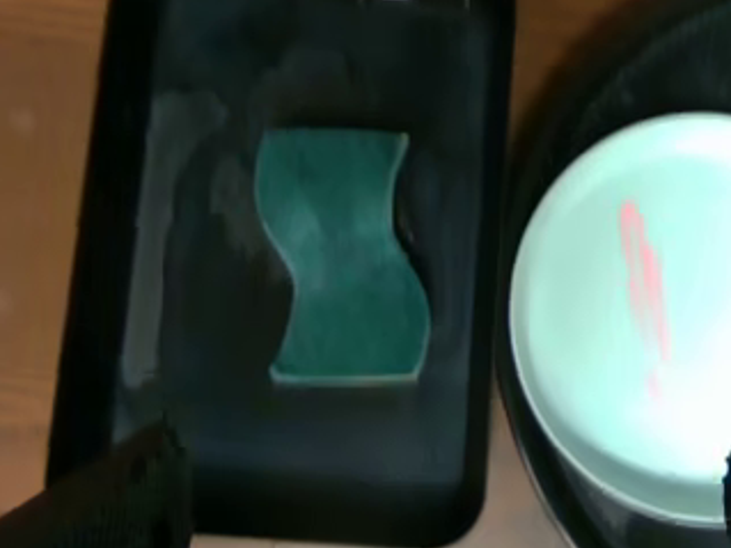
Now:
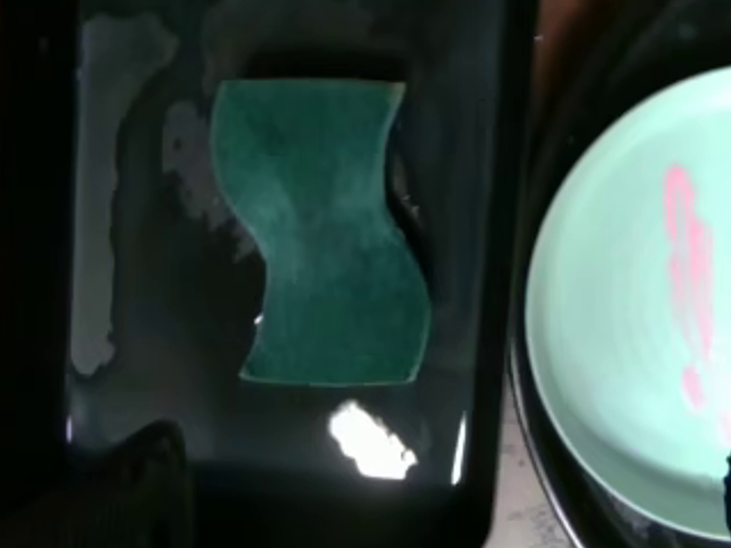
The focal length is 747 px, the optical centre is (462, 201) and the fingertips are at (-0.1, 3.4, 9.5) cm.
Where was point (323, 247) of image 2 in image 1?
[343, 262]
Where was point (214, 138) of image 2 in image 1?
[257, 176]
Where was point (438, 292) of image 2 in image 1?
[437, 310]
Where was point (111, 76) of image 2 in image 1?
[173, 138]
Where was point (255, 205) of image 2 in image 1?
[288, 229]
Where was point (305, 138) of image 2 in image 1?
[331, 174]
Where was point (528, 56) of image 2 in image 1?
[504, 116]
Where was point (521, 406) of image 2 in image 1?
[509, 406]
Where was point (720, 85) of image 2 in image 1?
[661, 135]
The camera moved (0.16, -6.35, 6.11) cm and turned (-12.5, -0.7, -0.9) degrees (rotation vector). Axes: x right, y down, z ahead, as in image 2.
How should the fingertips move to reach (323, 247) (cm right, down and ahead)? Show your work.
Same point in image 1: (343, 262)
Lens distortion: small
Without the rotation = (343, 262) rotated by (12.5, 0.7, 0.9) degrees = (352, 96)
Shift in y = 96 − 247 = -151 px
Pixels from centre = 96 − 201 = -105 px
Depth = (focal length × move down − pixels from centre × move ahead) / shift = (747 × (-6.35) − (-105) × 6.11) / (-151) = (-4743.45 − (-641.55)) / (-151) = -4101.9 / (-151) = 27.2 cm
Right of the camera = (x − centre x) × depth / focal length = (323 − 462) × 27.2 / 747 = -5.1 cm
Down from the camera = (y − centre y) × depth / focal length = (247 − 201) × 27.2 / 747 = 1.7 cm
From the fingertips = (right, down, depth) − fingertips = (-5.1, 1.7, 27.2) − (-0.1, 3.4, 9.5) = (-5.0, -1.7, 17.7) cm
Between the fingers? no
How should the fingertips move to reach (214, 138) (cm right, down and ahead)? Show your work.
Same point in image 1: (257, 176)
Lens distortion: small
Without the rotation = (257, 176) rotated by (12.5, 0.7, 0.9) degrees = (262, 6)
Shift in y = 6 − 138 = -132 px
Pixels from centre = 6 − 201 = -195 px
Depth = (focal length × move down − pixels from centre × move ahead) / shift = (747 × (-6.35) − (-195) × 6.11) / (-132) = (-4743.45 − (-1191.45)) / (-132) = -3552 / (-132) = 26.9 cm
Right of the camera = (x − centre x) × depth / focal length = (214 − 462) × 26.9 / 747 = -8.9 cm
Down from the camera = (y − centre y) × depth / focal length = (138 − 201) × 26.9 / 747 = -2.3 cm
From the fingertips = (right, down, depth) − fingertips = (-8.9, -2.3, 26.9) − (-0.1, 3.4, 9.5) = (-8.8, -5.7, 17.4) cm
Between the fingers? no
